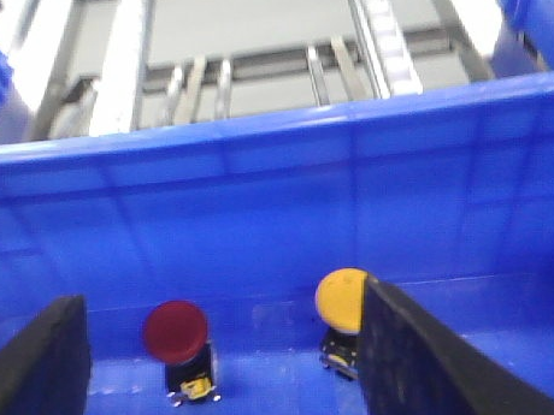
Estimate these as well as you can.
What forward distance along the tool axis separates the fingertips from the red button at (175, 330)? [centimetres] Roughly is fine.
About 19 centimetres.
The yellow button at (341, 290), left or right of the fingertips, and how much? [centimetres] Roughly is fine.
Right: 7 centimetres.
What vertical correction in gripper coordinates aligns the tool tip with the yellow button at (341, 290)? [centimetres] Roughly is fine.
Down: 11 centimetres.
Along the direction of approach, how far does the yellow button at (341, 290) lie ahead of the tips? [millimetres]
About 192 millimetres.
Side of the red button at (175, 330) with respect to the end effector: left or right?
Left.
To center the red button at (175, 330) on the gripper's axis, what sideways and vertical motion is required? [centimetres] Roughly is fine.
Left: 2 centimetres, down: 13 centimetres.
